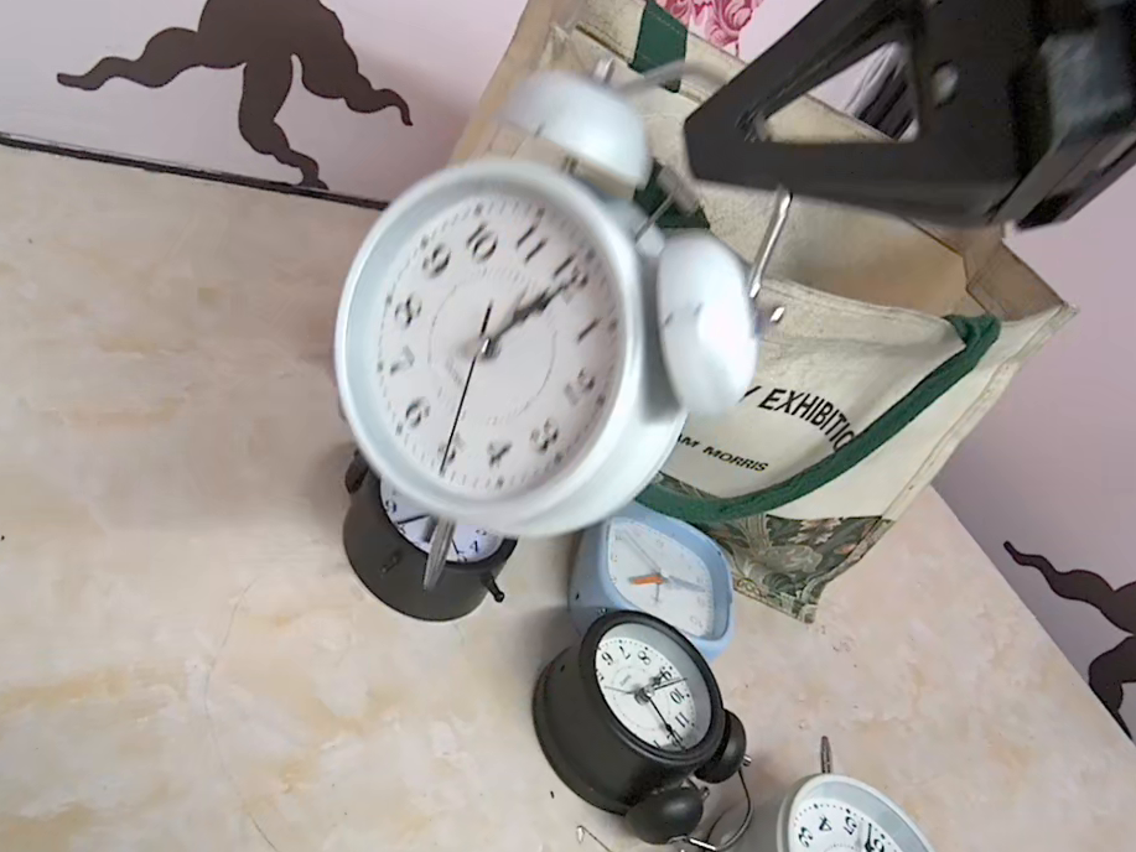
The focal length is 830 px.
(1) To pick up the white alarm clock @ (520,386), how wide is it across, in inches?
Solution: 4.4
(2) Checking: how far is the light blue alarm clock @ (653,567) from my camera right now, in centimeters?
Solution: 48.7
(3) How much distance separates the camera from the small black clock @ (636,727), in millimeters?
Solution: 400
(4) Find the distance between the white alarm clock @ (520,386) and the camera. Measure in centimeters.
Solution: 25.6
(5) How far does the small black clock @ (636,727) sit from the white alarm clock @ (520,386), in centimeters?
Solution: 20.4
